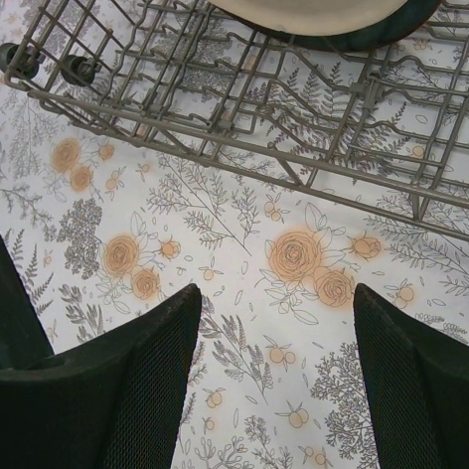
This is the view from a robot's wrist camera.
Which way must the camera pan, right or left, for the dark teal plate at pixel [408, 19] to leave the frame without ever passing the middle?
Left
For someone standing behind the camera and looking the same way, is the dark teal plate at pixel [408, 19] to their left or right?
Right
